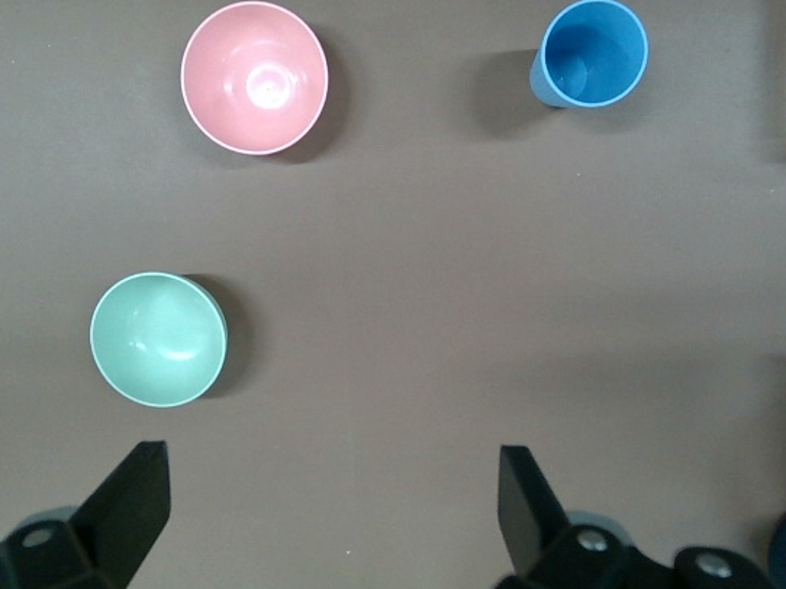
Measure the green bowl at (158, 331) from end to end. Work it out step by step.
Actual size ≈ 13.1 cm
Opposite edges: (90, 340), (226, 340)
Apparent size = 226 - 90 = 136 px
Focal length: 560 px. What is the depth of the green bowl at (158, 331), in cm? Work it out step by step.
Distance from the camera = focal length × actual size / apparent size = 560 × 13.1 / 136 = 53.9 cm
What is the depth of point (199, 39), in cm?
50.3
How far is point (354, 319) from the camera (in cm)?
58.0
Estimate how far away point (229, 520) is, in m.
0.62
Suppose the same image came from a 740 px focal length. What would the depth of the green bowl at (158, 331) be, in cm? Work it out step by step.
Distance from the camera = focal length × actual size / apparent size = 740 × 13.1 / 136 = 71.3 cm
